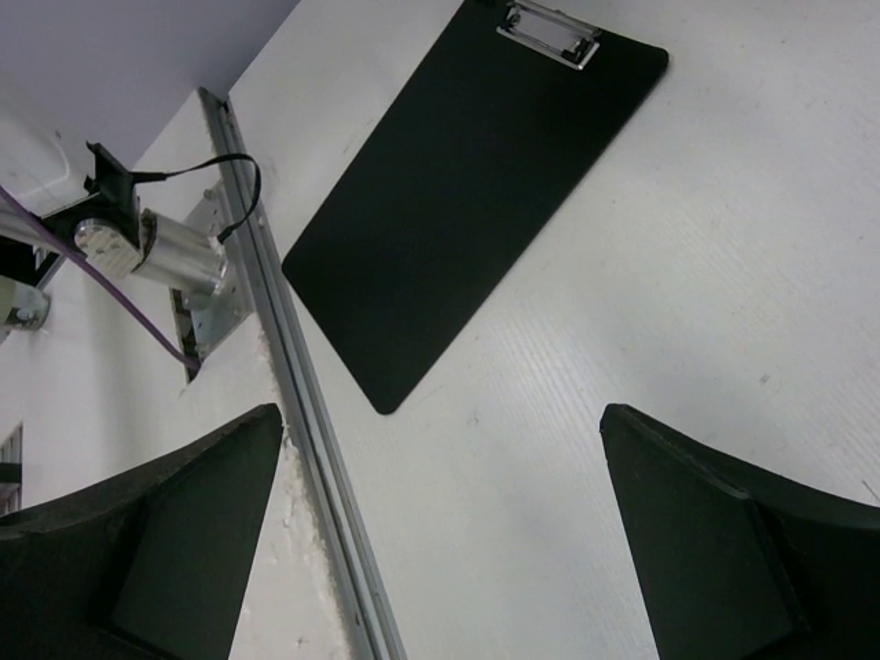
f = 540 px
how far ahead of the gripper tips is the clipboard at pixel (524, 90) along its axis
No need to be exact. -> 12 inches
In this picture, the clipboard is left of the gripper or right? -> Right
